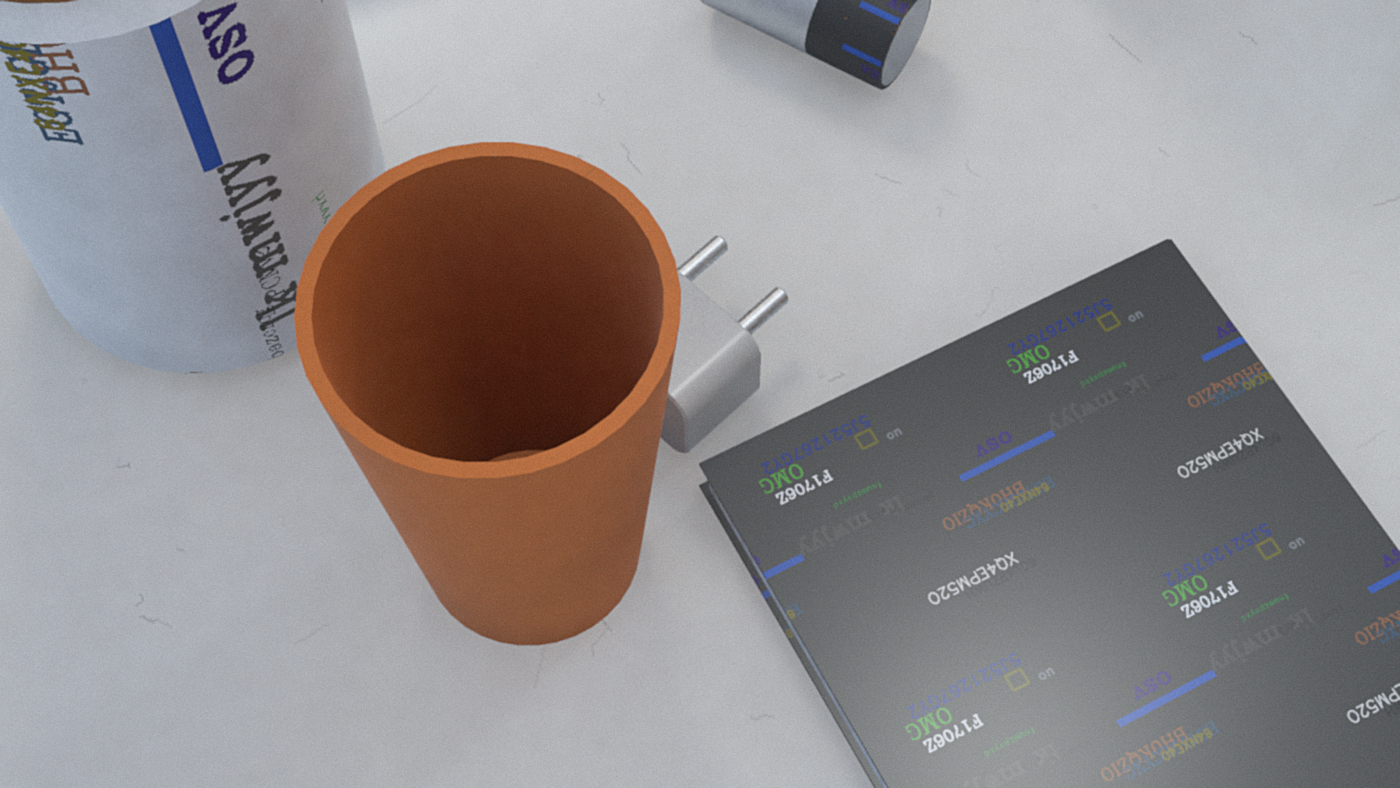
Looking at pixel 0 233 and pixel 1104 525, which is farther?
pixel 0 233

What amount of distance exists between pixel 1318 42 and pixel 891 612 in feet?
0.622

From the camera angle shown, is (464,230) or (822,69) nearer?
(464,230)

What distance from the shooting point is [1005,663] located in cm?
44.8

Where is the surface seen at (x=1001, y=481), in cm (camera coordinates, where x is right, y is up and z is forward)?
(6.4, -1.9, 46.7)

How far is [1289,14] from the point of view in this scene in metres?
0.538

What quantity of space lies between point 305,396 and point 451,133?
0.076 m

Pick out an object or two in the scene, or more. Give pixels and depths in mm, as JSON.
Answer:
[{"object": "cup", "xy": [497, 365], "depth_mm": 451}]

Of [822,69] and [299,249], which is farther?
[822,69]

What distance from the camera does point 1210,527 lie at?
0.462 metres

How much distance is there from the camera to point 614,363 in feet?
1.425

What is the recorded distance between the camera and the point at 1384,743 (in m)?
0.440

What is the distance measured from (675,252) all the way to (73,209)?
0.141 metres

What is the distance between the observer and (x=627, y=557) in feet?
1.459

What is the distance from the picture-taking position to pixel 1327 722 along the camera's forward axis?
442 mm

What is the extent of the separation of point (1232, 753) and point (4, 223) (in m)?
0.301

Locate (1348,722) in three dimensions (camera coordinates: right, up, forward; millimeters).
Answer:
(131, -66, 442)

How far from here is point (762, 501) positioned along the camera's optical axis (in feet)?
1.527
